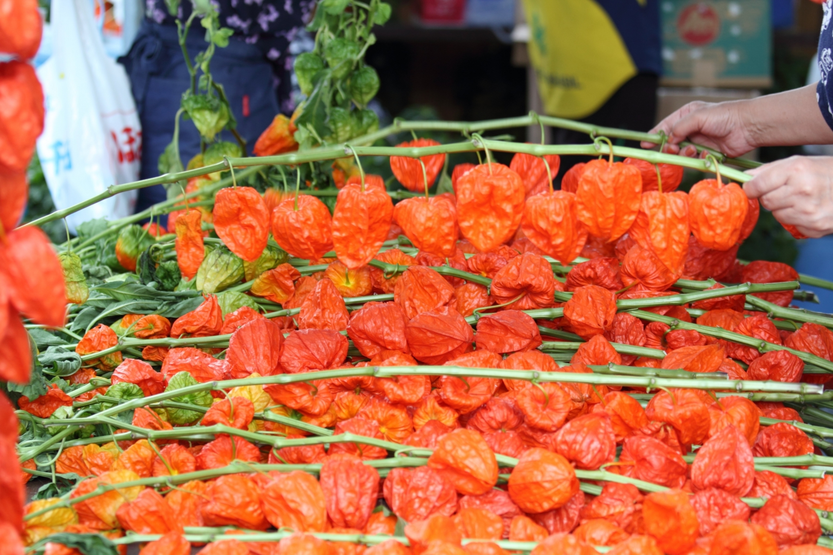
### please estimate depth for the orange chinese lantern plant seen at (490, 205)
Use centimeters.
The depth is 77.6 centimeters.

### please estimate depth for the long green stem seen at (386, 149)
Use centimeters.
The depth is 76.9 centimeters.

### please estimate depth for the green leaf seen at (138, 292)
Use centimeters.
The depth is 89.6 centimeters.

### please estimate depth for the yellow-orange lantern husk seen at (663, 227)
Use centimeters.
The depth is 76.7 centimeters.

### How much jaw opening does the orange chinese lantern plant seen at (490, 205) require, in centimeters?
It measures about 4.9 centimeters.

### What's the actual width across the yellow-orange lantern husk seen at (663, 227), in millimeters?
Probably around 45 millimeters.

